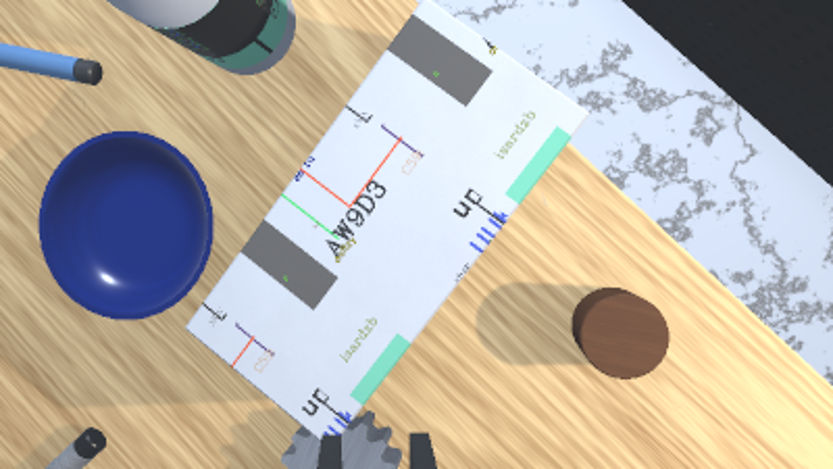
In the left-right direction, the bowl seen at (125, 226) is displaced from the claw by five inches to the left.
Relative to the gripper, the cylinder seen at (619, 332) is on the right.
The horizontal and vertical correction to target the box seen at (384, 219) is zero inches to the right and one inch up.
Aligning the claw with the spot at pixel (290, 17) in the gripper's own frame takes one inch to the left and four inches up.
In gripper coordinates, the offset from the fingertips to the gear seen at (359, 463) is zero inches to the left, four inches down and six inches forward.
The forward offset of the cylinder seen at (619, 332) from the gripper's fingertips along the approach axis is five inches.
